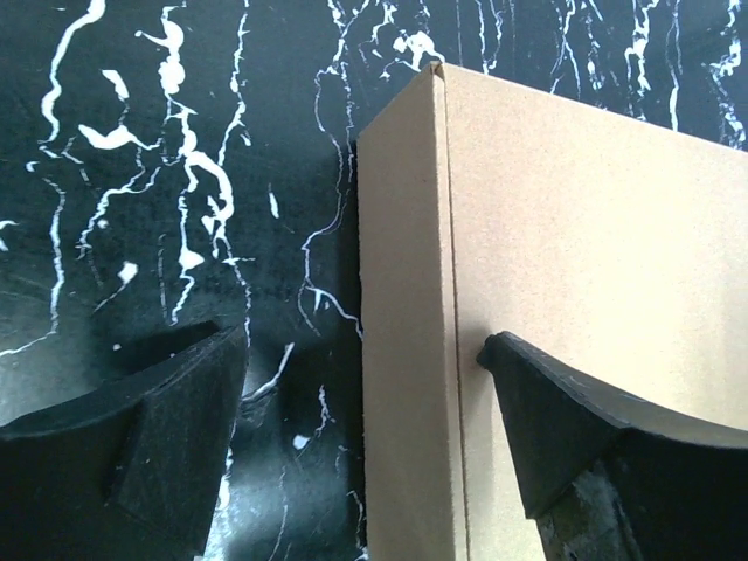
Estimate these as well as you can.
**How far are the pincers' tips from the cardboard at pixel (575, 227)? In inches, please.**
About 3.7 inches

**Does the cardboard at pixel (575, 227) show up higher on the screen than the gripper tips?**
Yes

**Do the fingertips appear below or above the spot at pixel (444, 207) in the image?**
Below

